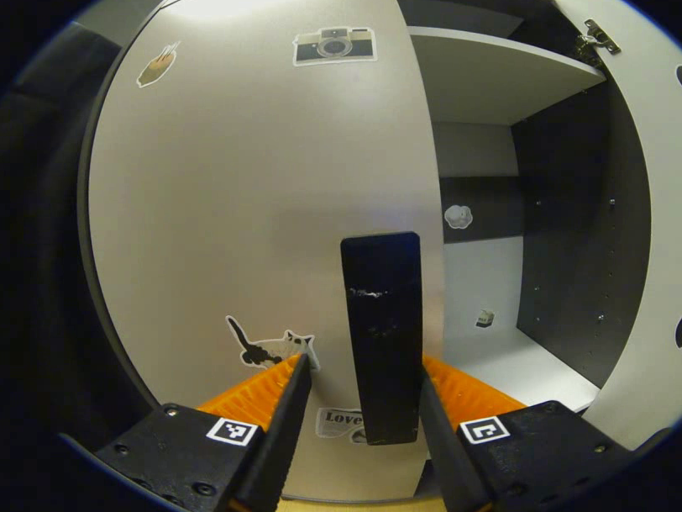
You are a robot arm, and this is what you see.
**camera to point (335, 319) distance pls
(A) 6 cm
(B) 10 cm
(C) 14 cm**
C

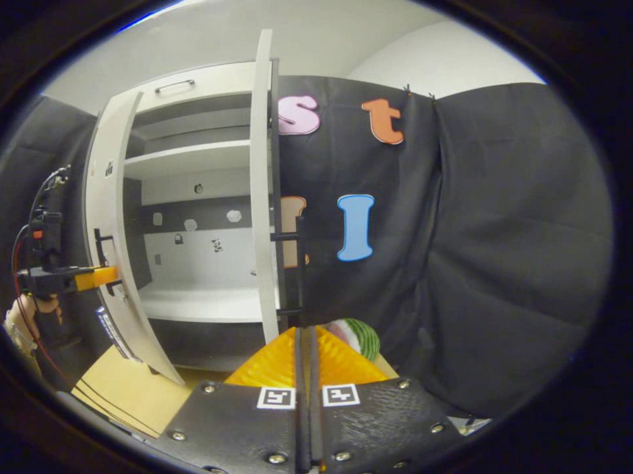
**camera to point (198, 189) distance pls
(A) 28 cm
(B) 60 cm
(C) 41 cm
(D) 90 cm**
B

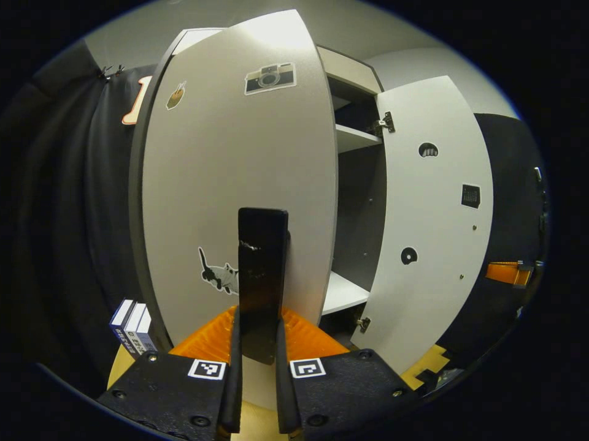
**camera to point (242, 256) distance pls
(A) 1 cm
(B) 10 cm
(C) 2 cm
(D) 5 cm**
B

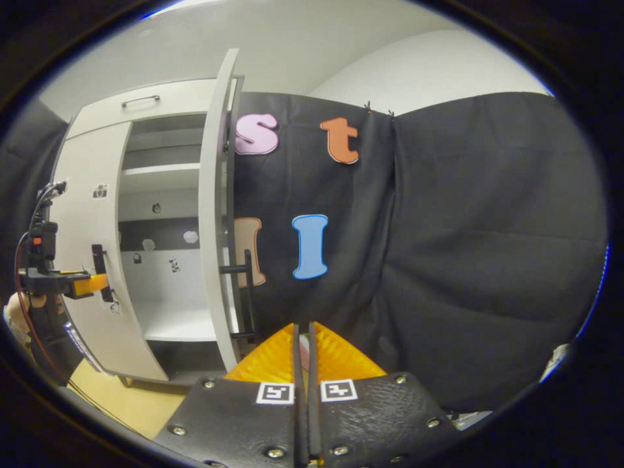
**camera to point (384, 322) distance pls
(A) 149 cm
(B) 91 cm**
B

